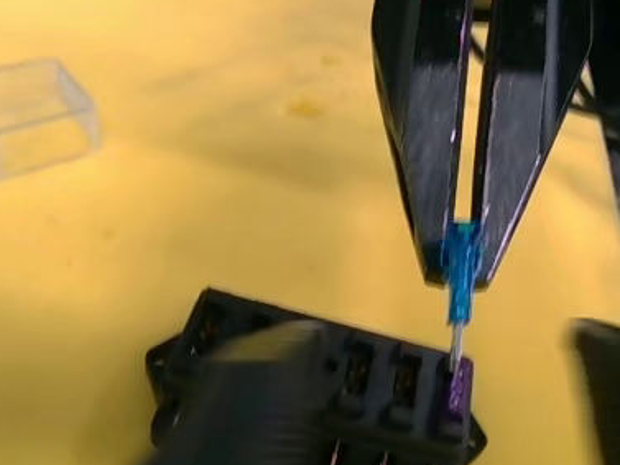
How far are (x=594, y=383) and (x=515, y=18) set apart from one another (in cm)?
6.1

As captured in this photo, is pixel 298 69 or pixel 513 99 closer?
pixel 513 99

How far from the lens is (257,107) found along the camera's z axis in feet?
1.00

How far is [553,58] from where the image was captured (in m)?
0.10

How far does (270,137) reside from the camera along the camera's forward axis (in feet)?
0.96

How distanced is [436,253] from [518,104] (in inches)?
1.08

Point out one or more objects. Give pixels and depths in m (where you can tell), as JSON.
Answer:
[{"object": "fuse box", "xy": [326, 409], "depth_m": 0.178}, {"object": "purple fuse", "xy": [459, 383]}]

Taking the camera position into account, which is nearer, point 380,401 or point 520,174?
point 520,174

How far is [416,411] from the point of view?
180 millimetres

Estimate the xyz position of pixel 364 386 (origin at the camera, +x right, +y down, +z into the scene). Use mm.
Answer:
(16, 44, 184)

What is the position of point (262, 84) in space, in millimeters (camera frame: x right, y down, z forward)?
(-22, -70, 318)

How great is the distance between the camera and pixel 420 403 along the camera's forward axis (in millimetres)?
182

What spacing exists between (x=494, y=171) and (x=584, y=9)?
0.111ft

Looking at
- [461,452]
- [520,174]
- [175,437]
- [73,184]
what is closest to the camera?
[175,437]

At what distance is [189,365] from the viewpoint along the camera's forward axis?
18.0 centimetres

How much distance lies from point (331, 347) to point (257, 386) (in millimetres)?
120

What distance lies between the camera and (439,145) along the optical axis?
0.10 metres

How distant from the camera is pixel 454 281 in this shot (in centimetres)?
9.8
